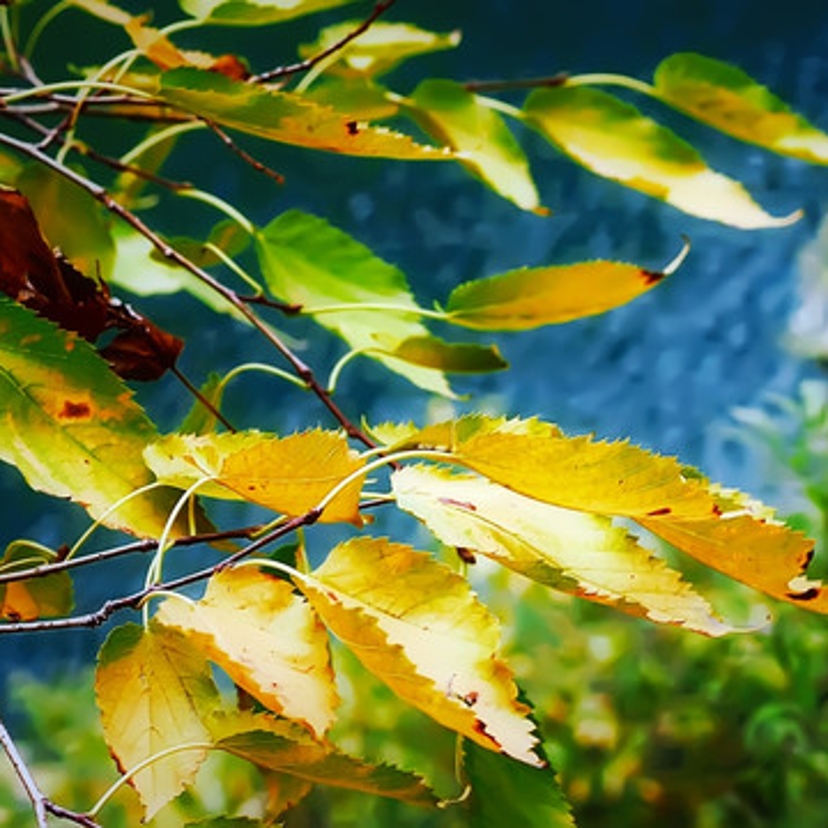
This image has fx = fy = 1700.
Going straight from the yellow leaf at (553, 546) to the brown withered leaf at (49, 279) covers 5 in.
